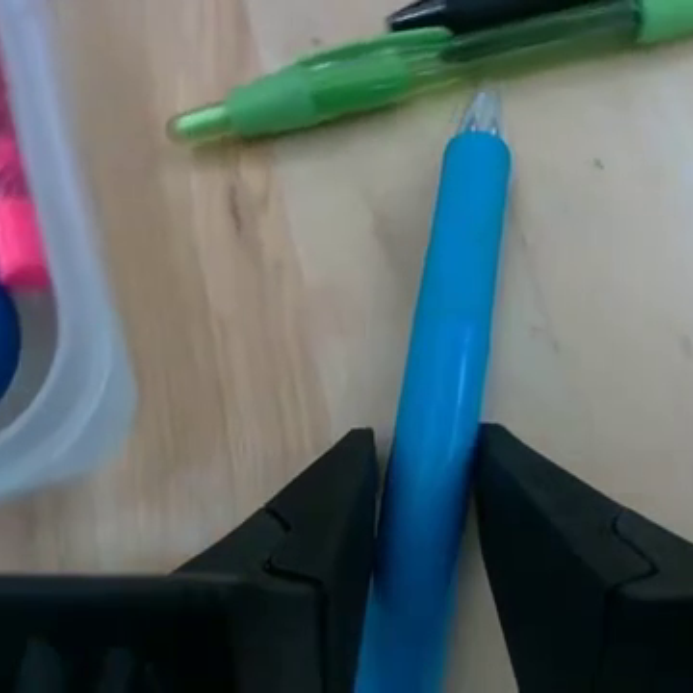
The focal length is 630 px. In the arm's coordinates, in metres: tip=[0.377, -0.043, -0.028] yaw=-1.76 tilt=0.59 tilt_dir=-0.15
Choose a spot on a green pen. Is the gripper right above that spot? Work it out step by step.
Green pen: pixel (385, 72)
Going straight down, the gripper lands at: (427, 462)
Gap right in the image ~ -0.006 m
Gap up in the image ~ 0.070 m
Image right, in the arm's axes = (cos(yaw), sin(yaw)) = (cos(-1.76), sin(-1.76)) = (-0.188, -0.982)
Image up, in the arm's axes = (-sin(yaw), cos(yaw)) = (0.982, -0.188)
Move = gap right * image right + gap up * image up = -0.006 * (-0.188, -0.982) + 0.070 * (0.982, -0.188) = (0.070, -0.007) m
Goal = tip + move = (0.377, -0.043) + (0.070, -0.007) = (0.447, -0.050) m
Distance to move = sqrt(0.070**2 + (-0.007)**2) = 0.070 m
Lined up (within 0.02 m)? 0.070 >= 0.02, so no
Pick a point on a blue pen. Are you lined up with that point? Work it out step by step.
Blue pen: pixel (436, 416)
Going straight down, the gripper lands at: (427, 462)
Gap right in the image ~ 0.001 m
Gap up in the image ~ 0.006 m
Image right, in the arm's axes = (cos(yaw), sin(yaw)) = (cos(-1.76), sin(-1.76)) = (-0.188, -0.982)
Image up, in the arm's axes = (-sin(yaw), cos(yaw)) = (0.982, -0.188)
Move = gap right * image right + gap up * image up = 0.001 * (-0.188, -0.982) + 0.006 * (0.982, -0.188) = (0.006, -0.002) m
Goal = tip + move = (0.377, -0.043) + (0.006, -0.002) = (0.383, -0.045) m
Distance to move = sqrt(0.006**2 + (-0.002)**2) = 0.006 m
Lined up (within 0.02 m)? 0.006 < 0.02, so yes
